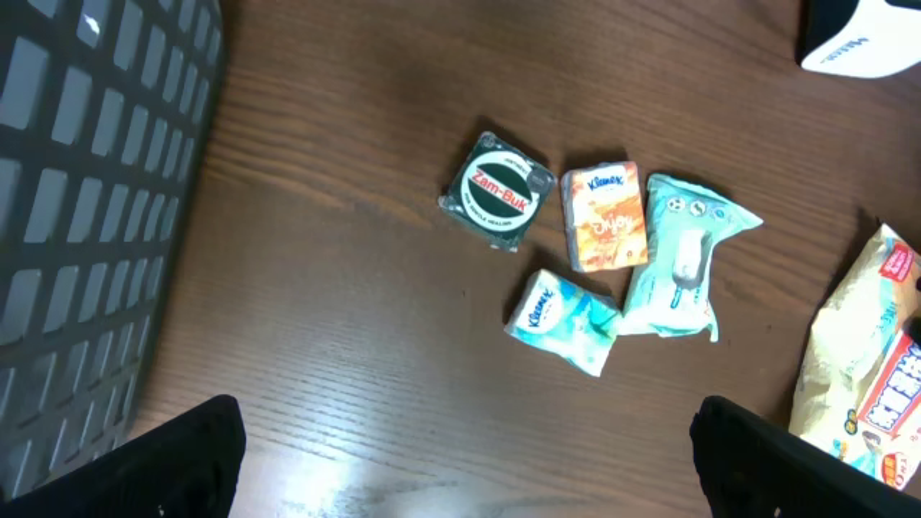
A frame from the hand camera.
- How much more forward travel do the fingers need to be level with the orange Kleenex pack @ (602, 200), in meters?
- I'd say 0.243 meters.
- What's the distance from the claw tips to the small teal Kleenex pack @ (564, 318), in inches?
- 9.4 inches in a straight line.
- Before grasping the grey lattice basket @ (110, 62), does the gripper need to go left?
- yes
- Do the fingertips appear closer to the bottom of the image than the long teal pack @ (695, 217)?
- Yes.
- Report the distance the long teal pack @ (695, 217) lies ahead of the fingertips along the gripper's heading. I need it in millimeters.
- 244 millimeters forward.
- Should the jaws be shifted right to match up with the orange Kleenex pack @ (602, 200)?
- yes
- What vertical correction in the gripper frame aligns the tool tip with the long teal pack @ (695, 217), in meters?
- For the arm to point straight at the long teal pack @ (695, 217), its up/down shift in the gripper's own frame is 0.048 meters down.
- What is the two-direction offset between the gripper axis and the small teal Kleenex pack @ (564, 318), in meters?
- You'd move 0.070 meters right and 0.106 meters down.
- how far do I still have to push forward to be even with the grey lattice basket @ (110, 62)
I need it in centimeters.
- Approximately 12.0 centimeters.
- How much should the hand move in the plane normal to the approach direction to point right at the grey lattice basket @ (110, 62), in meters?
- The gripper should go 0.134 meters left and 0.062 meters up.
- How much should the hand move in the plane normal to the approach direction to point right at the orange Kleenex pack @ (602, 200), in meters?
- In the gripper's own frame, pointing the fingers straight at the orange Kleenex pack @ (602, 200) calls for a shift of 0.097 meters right and 0.035 meters down.
